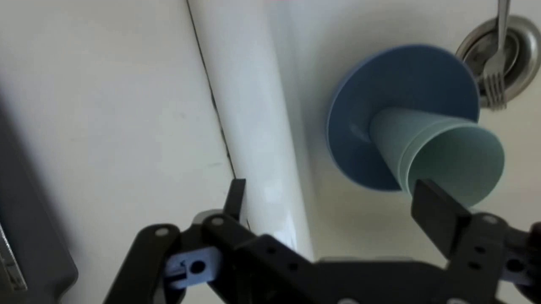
depth offset the fork at x=496, y=68 relative to point x=449, y=273 = 32.1cm
range to the blue bowl at x=405, y=80 = 38.3cm
camera-to-sink at x=258, y=126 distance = 20.6cm
farthest of point x=132, y=290 and the drain at x=525, y=61 = the drain at x=525, y=61
est. distance the blue bowl at x=405, y=80 to the drain at x=525, y=61 = 16.0cm
